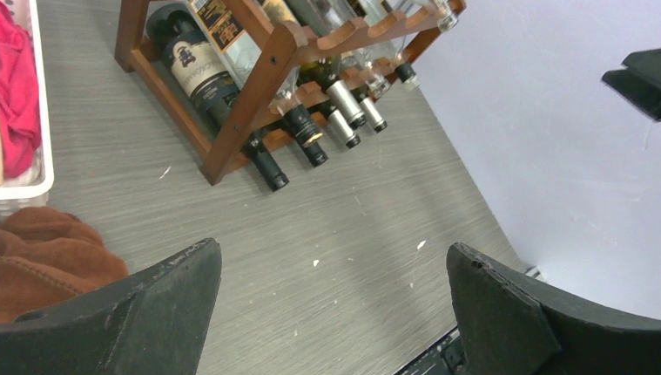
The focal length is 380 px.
Range to pixel (212, 91)? [inches]
The camera is 20.1 in from pixel (212, 91).

Range to pixel (55, 78)? [inches]
The camera is 18.9 in from pixel (55, 78).

Range to pixel (282, 276)? [inches]
The camera is 20.3 in from pixel (282, 276).

Range to pixel (264, 133)? [inches]
The camera is 22.5 in from pixel (264, 133).

Range to pixel (583, 167)? [inches]
The camera is 29.5 in from pixel (583, 167).

Range to pixel (225, 205)? [inches]
The camera is 20.5 in from pixel (225, 205).

